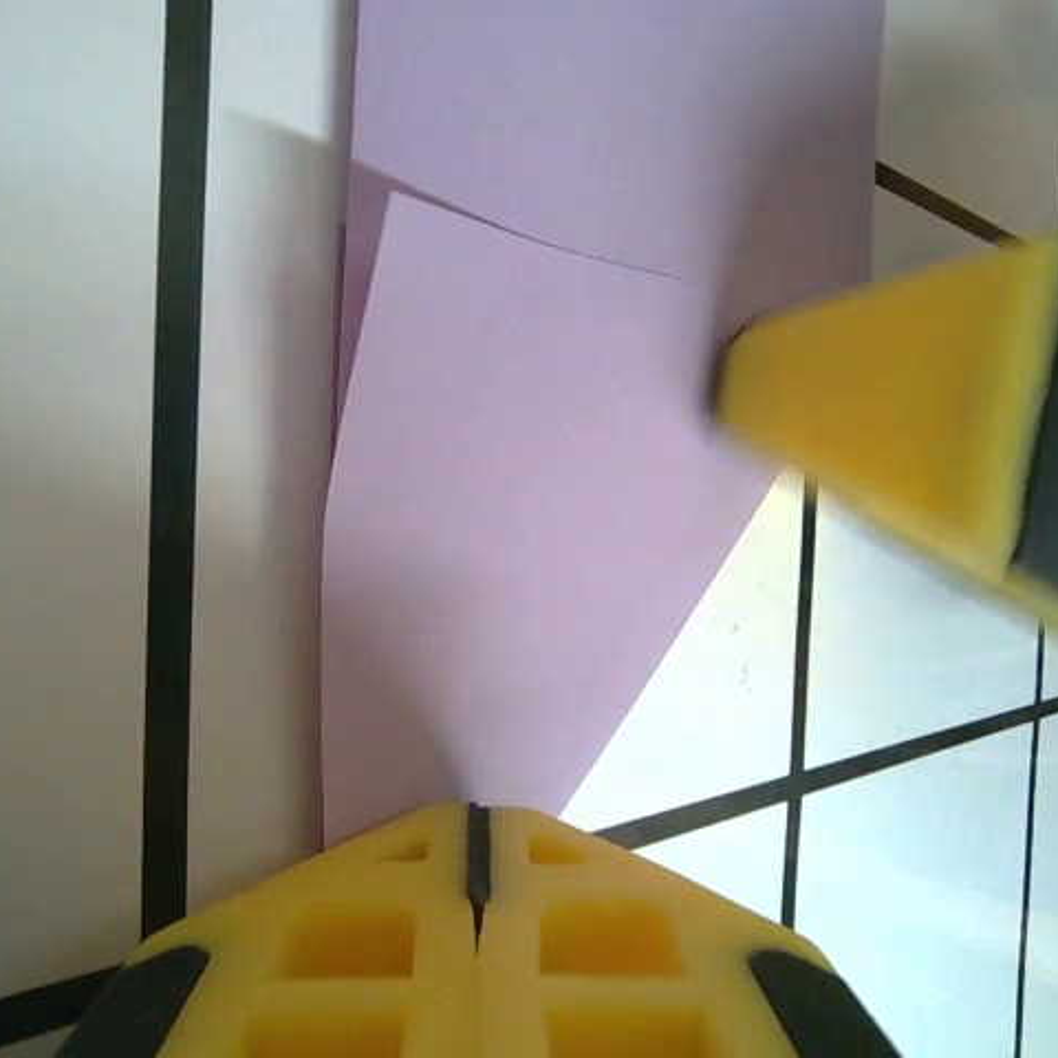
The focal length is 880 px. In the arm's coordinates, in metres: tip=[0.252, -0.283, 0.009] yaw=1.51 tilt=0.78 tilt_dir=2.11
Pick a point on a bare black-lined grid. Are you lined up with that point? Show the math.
Bare black-lined grid: at (12, 1019)
Going straight down, the gripper lands at: (457, 841)
Error right in the image ≈ -0.045 m
Error up in the image ≈ -0.004 m
Image right, in the arm's axes = (cos(yaw), sin(yaw)) = (cos(1.51), sin(1.51)) = (0.061, 0.998)
Image up, in the arm's axes = (-sin(yaw), cos(yaw)) = (-0.998, 0.061)
Move = error right × image right + error up × image up = -0.045 × (0.061, 0.998) + (-0.004) × (-0.998, 0.061) = (0.001, -0.045) m
Goal = tip + move = (0.252, -0.283) + (0.001, -0.045) = (0.253, -0.328) m
Distance to move = √(0.001² + (-0.045)²) = 0.045 m
Lined up (within 0.02 m)? 0.045 ≥ 0.02, so no
